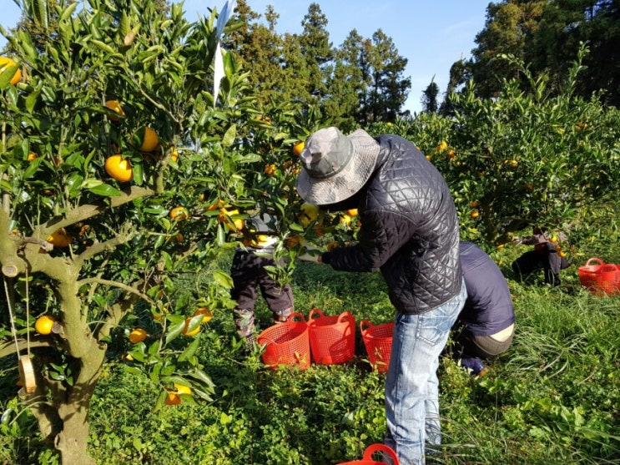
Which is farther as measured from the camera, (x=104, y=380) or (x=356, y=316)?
(x=356, y=316)

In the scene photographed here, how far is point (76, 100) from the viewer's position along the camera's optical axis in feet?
4.17

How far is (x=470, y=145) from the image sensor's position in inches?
125

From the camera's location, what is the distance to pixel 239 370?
290 centimetres

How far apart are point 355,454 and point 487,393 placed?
0.92m

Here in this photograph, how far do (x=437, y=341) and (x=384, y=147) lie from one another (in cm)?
83

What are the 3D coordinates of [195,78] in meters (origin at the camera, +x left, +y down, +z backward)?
(0.32, -0.43, -1.14)

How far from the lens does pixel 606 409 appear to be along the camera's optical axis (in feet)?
7.02

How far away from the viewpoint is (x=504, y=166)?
3006 mm

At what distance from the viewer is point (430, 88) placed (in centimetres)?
2766

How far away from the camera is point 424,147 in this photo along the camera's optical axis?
12.0 feet

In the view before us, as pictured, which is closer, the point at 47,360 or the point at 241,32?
the point at 47,360

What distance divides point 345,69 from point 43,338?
68.2 feet

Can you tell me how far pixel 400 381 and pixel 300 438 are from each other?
88 cm

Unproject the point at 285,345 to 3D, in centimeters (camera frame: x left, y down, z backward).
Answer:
(17, 77, -280)

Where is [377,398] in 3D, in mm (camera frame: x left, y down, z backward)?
(-398, 977, -2396)

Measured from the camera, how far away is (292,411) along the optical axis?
244 cm

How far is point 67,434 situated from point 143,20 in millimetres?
1725

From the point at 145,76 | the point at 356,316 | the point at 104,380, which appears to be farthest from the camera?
the point at 356,316

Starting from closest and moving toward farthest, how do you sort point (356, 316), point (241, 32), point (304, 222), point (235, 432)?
point (304, 222)
point (235, 432)
point (356, 316)
point (241, 32)

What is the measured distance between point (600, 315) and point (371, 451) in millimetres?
2456

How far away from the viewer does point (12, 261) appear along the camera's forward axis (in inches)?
41.6

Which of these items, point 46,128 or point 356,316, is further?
point 356,316
